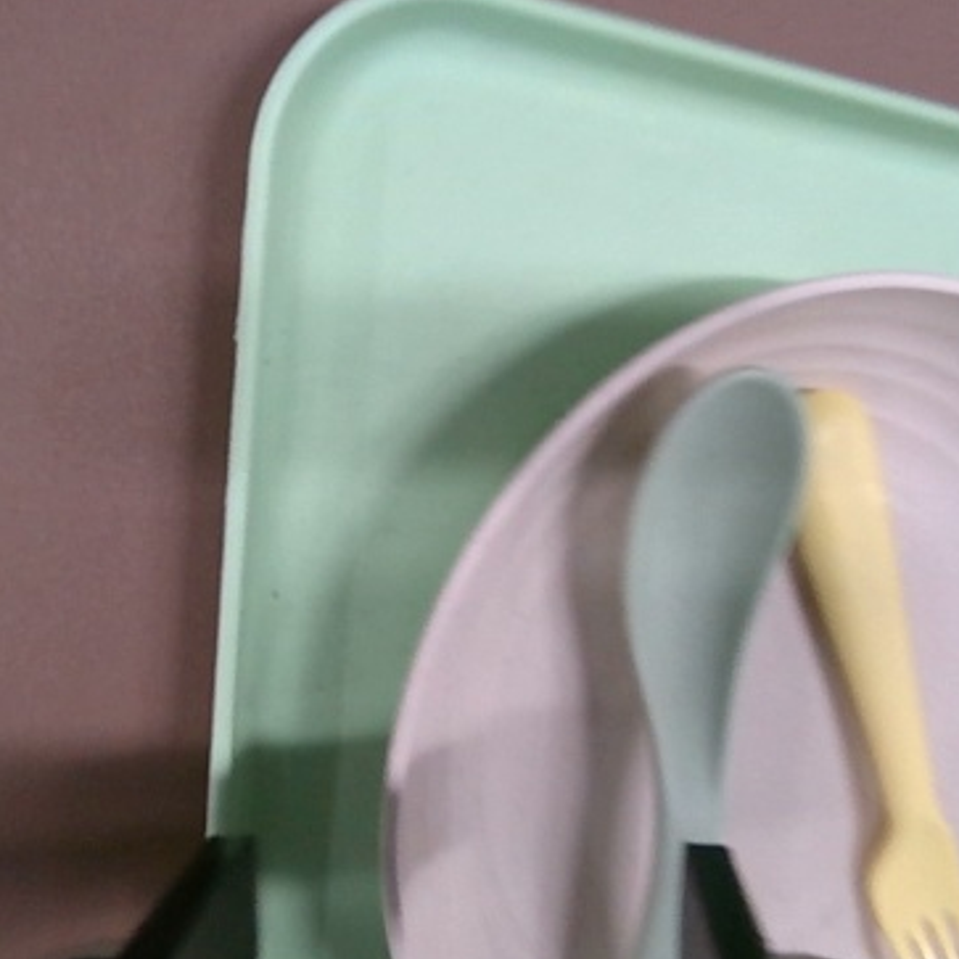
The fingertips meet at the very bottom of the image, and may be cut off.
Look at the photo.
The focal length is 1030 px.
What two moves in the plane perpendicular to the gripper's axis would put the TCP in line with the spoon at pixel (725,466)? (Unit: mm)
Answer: Right: 42 millimetres / up: 73 millimetres
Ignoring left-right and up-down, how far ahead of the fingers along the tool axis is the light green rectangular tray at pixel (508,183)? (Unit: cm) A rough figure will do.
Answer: Around 3 centimetres
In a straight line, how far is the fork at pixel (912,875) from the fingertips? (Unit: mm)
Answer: Around 117 millimetres
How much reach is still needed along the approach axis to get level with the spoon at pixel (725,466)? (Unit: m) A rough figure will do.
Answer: Around 0.01 metres
